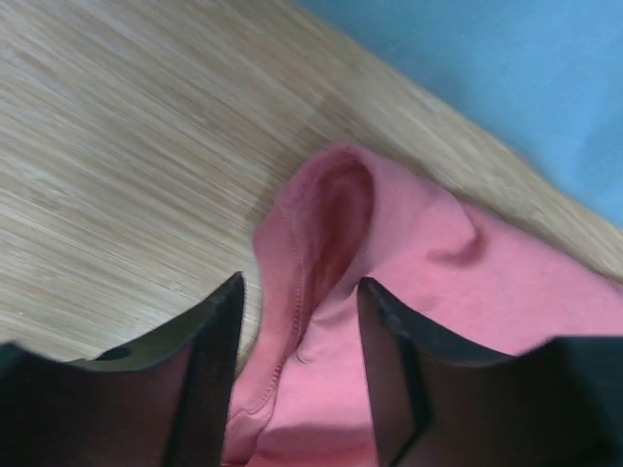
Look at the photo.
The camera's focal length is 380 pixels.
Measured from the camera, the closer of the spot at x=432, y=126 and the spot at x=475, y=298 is the spot at x=432, y=126.
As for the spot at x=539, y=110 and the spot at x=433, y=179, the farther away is the spot at x=433, y=179.
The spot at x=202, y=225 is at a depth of 16.0 centimeters.
